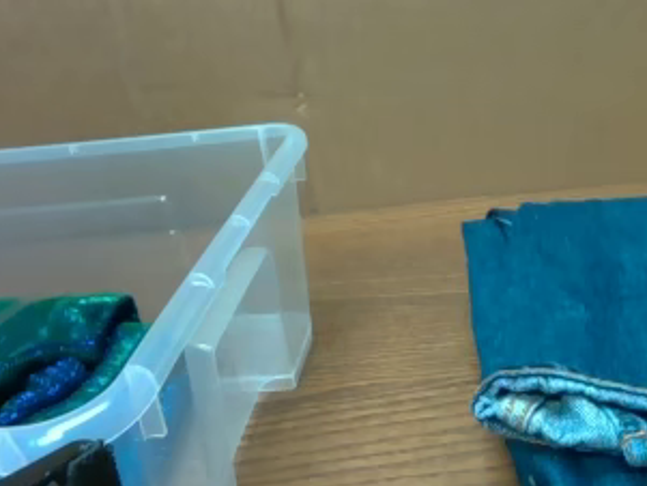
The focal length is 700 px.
Query: How far back from the lens is the point at (471, 67)?
A. 584 mm B. 319 mm
Result: A
Query: How far back from the lens is the point at (370, 295)?
A. 506 mm B. 232 mm C. 106 mm D. 49 mm
Result: A
Query: How far back from the lens is the point at (344, 373)?
A. 1984 mm B. 431 mm C. 4260 mm D. 924 mm
Result: B
